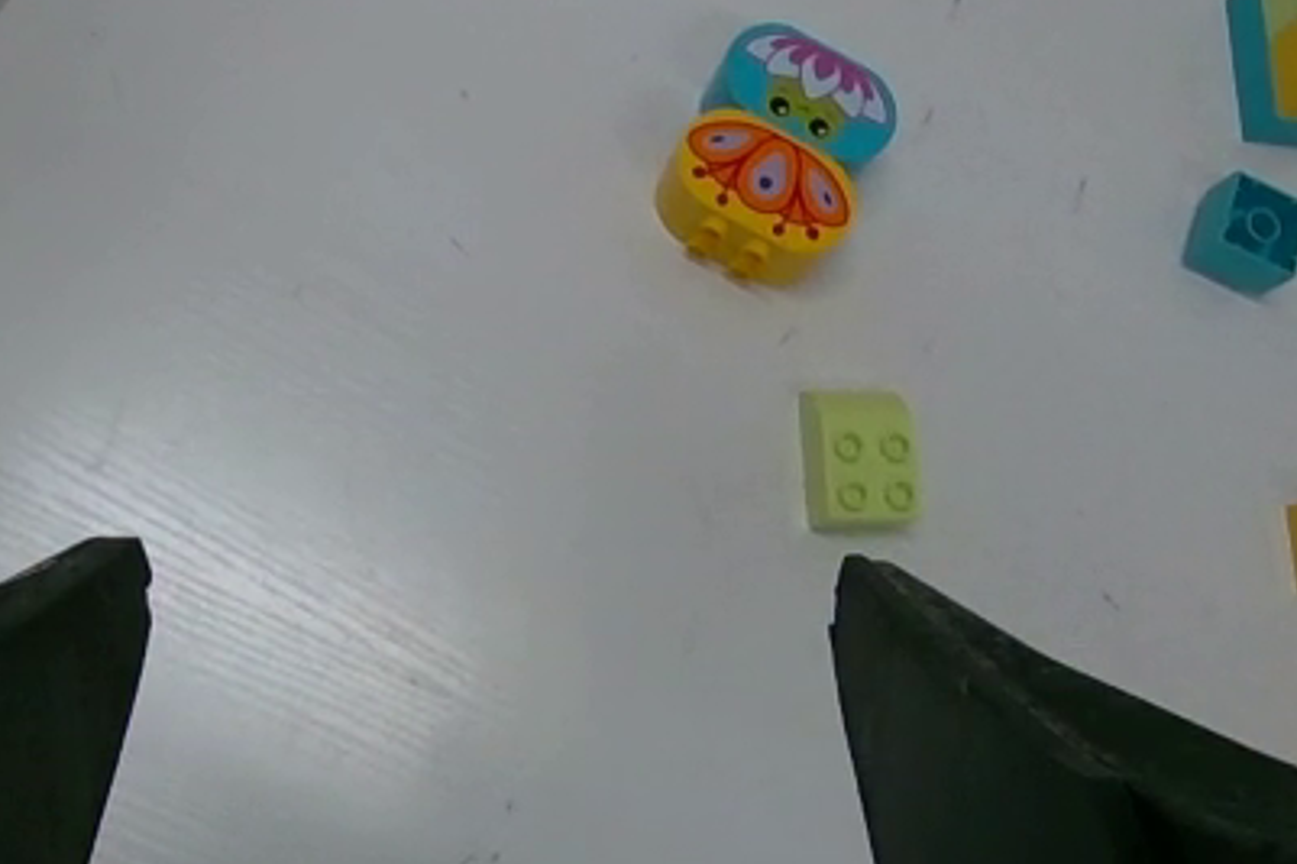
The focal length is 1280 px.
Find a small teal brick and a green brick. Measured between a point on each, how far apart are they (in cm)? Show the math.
Small teal brick: pixel (1250, 231), depth ~ 45.1 cm
Green brick: pixel (861, 467), depth ~ 41.1 cm
Offset across the image ~ 17.2 cm
Depth offset = 45.1 - 41.1 = 4.0 cm
Distance = sqrt(offset across the image**2 + depth offset**2) = sqrt(17.2**2 + 4.0**2) = 17.7 cm
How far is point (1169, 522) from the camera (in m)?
0.444
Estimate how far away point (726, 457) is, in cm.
42.5
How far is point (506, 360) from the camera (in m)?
0.422
